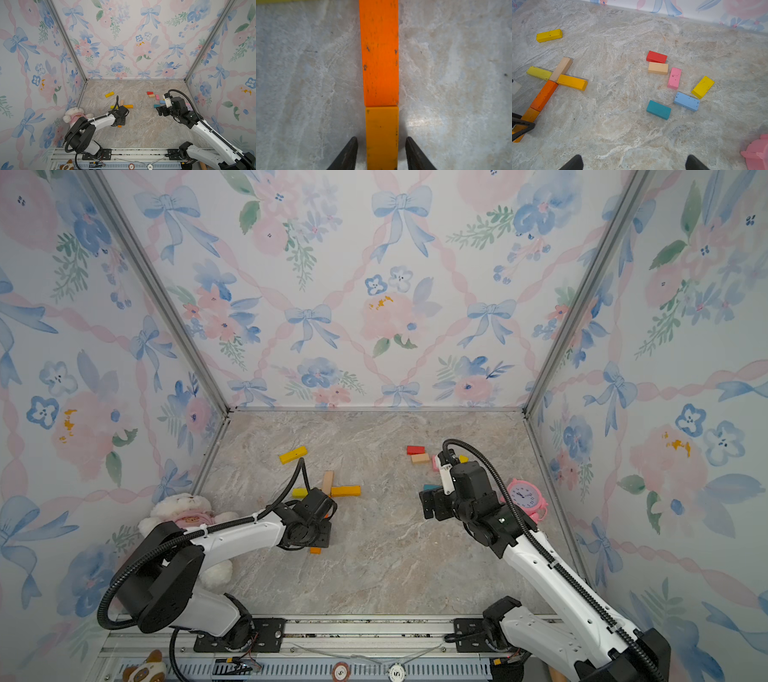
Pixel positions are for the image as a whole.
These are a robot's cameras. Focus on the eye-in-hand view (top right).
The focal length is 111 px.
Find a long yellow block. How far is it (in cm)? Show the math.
Location: (549, 35)
Opposite edges: (536, 38), (562, 33)
Size in pixels = √((562 - 536)² + (38 - 33)²) = 26 px
Real size ≈ 9.7 cm
Depth = focal length × real size / size in pixels = 111 × 9.7 / 26 = 41.4 cm
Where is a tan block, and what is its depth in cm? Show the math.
Location: (561, 68)
Opposite edges: (553, 81), (569, 57)
Size in pixels = √((569 - 553)² + (81 - 57)²) = 29 px
Real size ≈ 8.9 cm
Depth = focal length × real size / size in pixels = 111 × 8.9 / 29 = 34.1 cm
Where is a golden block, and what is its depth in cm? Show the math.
Location: (572, 82)
Opposite edges: (558, 78), (586, 86)
Size in pixels = √((586 - 558)² + (86 - 78)²) = 29 px
Real size ≈ 9.5 cm
Depth = focal length × real size / size in pixels = 111 × 9.5 / 29 = 36.4 cm
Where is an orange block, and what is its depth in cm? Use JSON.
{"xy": [544, 95], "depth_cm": 32.6}
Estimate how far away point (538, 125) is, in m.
0.310
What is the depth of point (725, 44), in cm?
37.6
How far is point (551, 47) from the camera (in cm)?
41.4
